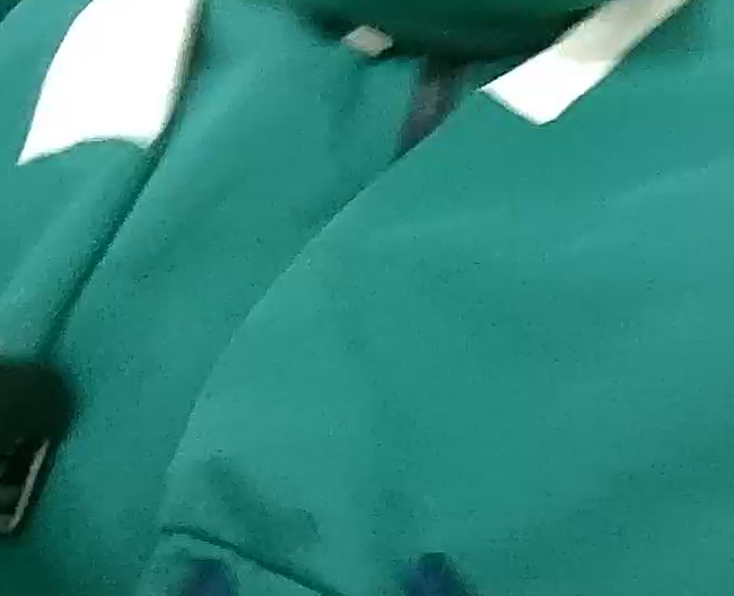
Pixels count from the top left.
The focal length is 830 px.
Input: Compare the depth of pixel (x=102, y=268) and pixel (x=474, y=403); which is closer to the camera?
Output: Pixel (x=474, y=403).
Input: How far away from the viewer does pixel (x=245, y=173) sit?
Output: About 247 mm.
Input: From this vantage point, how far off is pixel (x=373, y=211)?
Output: About 220 mm.
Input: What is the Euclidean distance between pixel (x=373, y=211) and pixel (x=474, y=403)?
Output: About 66 mm.
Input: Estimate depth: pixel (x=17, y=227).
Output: About 238 mm.
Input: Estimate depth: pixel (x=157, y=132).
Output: About 259 mm.
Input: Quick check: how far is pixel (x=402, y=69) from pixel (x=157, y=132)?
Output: About 88 mm.
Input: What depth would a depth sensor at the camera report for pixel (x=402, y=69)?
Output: About 287 mm.
